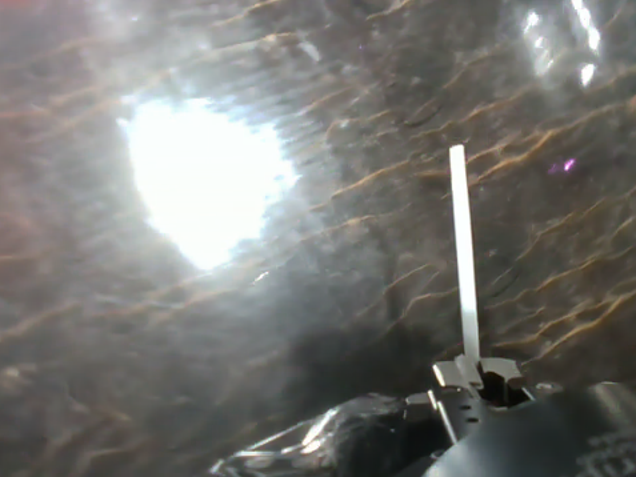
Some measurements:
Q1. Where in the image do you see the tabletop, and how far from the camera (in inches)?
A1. (94, 347), 17.3 inches

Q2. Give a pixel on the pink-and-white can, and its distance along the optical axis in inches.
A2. no pink-and-white can in this image

